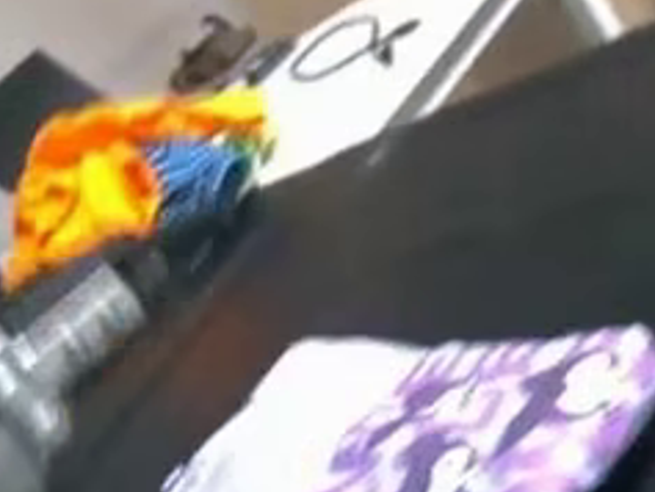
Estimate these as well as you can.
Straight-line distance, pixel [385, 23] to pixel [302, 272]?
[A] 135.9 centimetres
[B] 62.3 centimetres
[B] 62.3 centimetres

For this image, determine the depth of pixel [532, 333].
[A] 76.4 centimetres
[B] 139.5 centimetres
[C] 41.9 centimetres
[C] 41.9 centimetres

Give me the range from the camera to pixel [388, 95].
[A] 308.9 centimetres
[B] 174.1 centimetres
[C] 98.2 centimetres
[C] 98.2 centimetres

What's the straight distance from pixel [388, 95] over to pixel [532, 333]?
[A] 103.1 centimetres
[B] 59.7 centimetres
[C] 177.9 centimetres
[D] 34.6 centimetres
[B] 59.7 centimetres

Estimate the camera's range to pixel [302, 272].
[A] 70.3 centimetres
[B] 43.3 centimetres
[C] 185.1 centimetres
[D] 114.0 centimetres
[A] 70.3 centimetres

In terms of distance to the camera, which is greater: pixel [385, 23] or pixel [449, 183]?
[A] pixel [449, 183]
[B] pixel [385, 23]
[B] pixel [385, 23]

